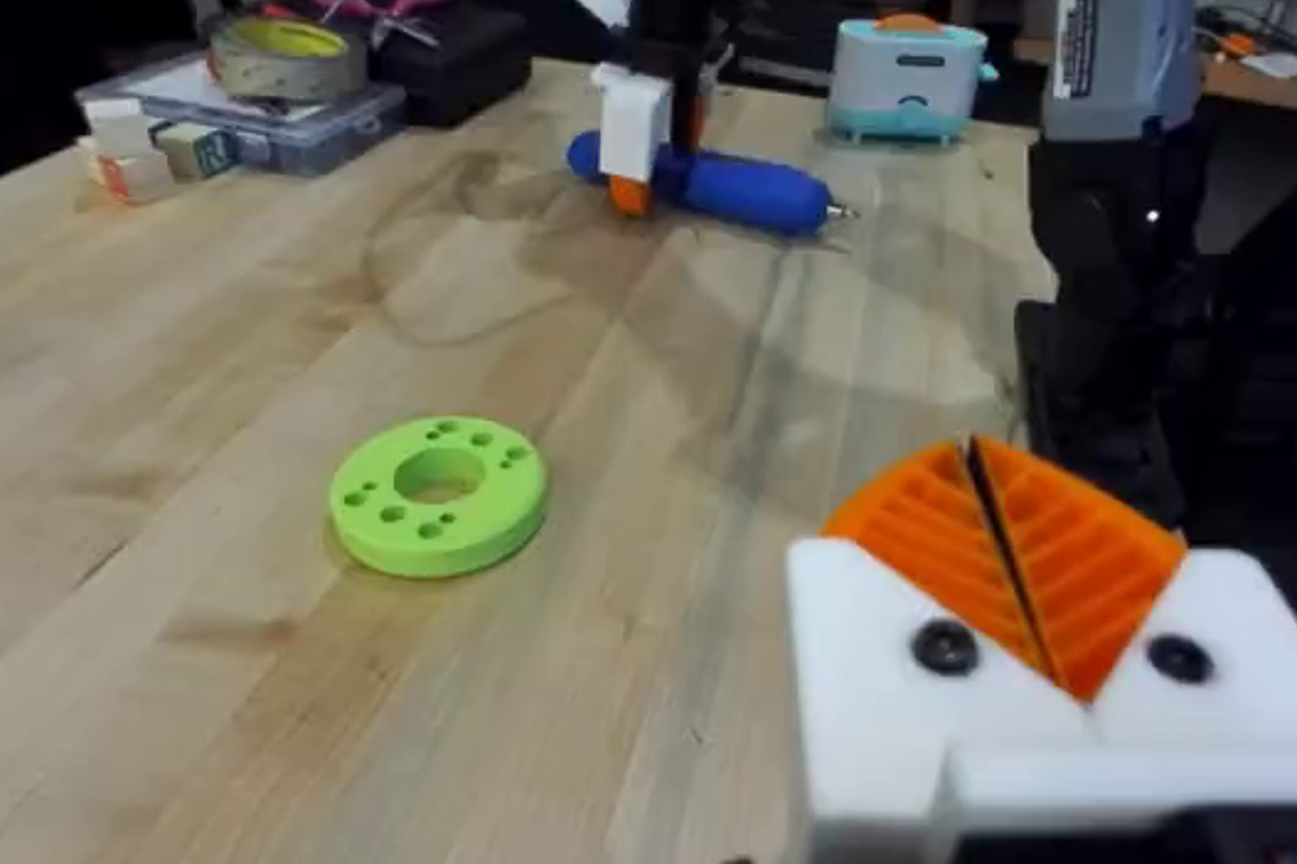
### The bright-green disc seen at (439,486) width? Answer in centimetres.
8.6 centimetres

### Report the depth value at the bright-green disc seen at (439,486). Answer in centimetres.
40.3 centimetres

